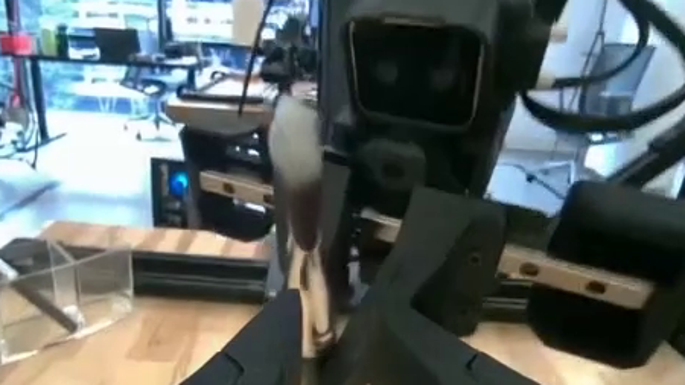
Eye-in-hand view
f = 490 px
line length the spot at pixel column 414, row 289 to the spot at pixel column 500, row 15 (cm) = 9
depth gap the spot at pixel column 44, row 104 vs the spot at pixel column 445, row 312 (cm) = 346
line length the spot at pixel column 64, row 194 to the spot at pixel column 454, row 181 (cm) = 332
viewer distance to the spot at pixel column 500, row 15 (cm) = 16
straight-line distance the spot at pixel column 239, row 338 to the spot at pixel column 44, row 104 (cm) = 428
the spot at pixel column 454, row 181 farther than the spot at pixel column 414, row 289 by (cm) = 4
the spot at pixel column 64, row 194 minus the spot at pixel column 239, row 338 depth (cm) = 290
